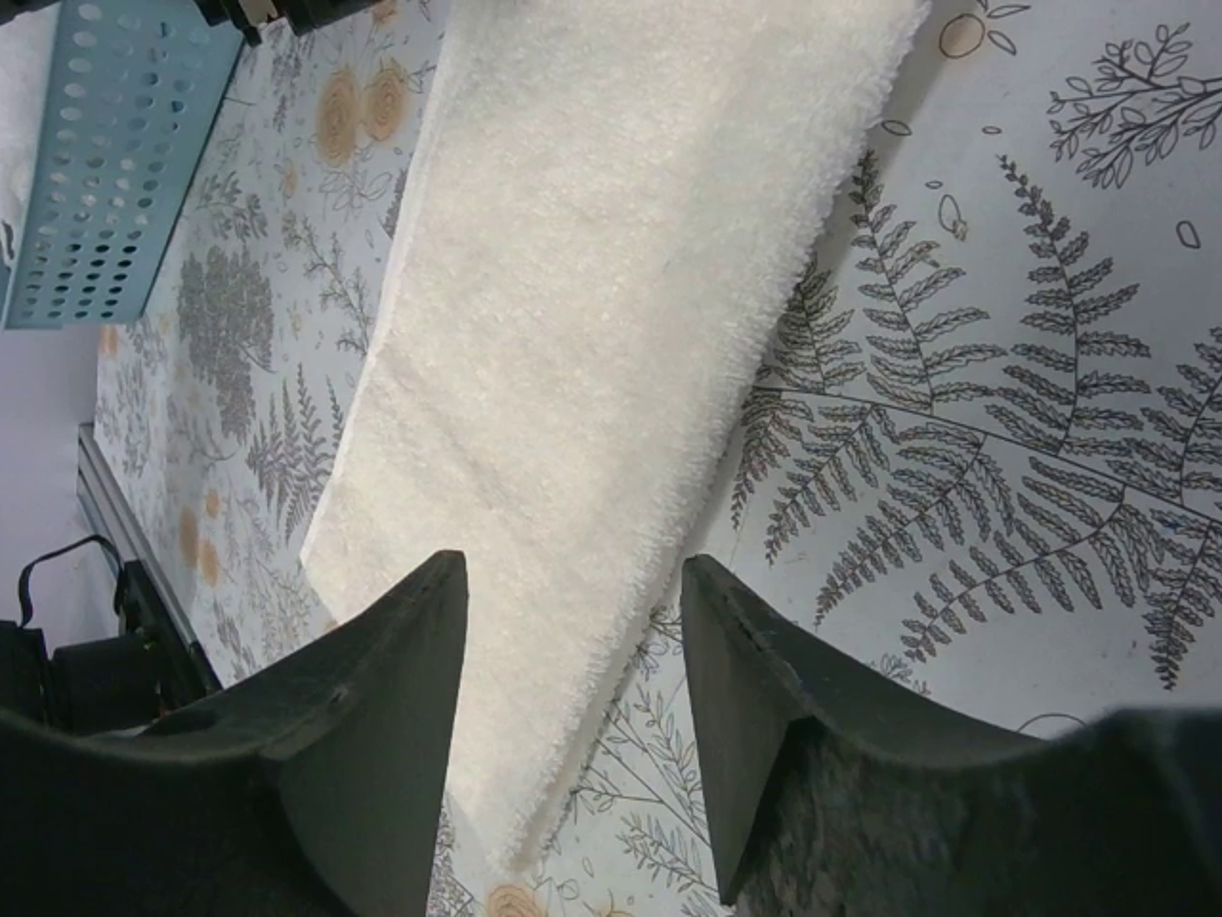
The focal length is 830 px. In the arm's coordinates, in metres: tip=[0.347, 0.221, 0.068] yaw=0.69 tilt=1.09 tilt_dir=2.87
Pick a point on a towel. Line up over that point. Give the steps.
Towel: pixel (638, 144)
Going straight down, the gripper lands at: (787, 530)
Offset right in the image ≈ -0.034 m
Offset up in the image ≈ 0.093 m
Image right, in the arm's axes = (cos(yaw), sin(yaw)) = (cos(0.69), sin(0.69)) = (0.771, 0.637)
Image up, in the arm's axes = (-sin(yaw), cos(yaw)) = (-0.637, 0.771)
Move = offset right × image right + offset up × image up = -0.034 × (0.771, 0.637) + 0.093 × (-0.637, 0.771) = (-0.085, 0.050) m
Goal = tip + move = (0.347, 0.221) + (-0.085, 0.050) = (0.262, 0.271) m
Distance to move = √((-0.085)² + 0.050²) = 0.099 m
Lined up already (within 0.02 m)? 0.099 ≥ 0.02, so no
